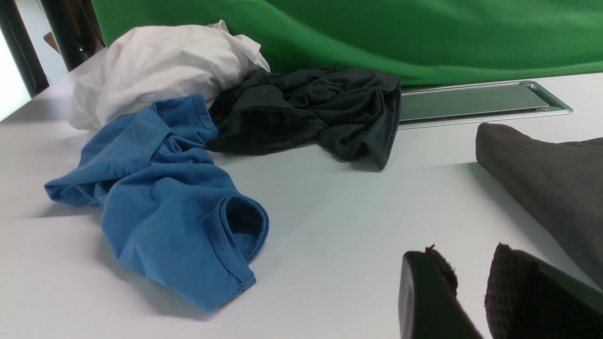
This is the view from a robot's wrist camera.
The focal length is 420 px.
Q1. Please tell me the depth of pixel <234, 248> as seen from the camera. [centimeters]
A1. Roughly 35.6 cm

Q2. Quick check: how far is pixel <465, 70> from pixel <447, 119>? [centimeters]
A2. Roughly 12.9 cm

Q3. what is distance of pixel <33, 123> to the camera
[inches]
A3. Roughly 27.0 in

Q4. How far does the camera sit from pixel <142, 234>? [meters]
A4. Roughly 0.348 m

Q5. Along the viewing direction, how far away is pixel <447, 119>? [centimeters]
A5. Roughly 55.4 cm

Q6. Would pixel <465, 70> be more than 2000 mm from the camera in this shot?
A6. No

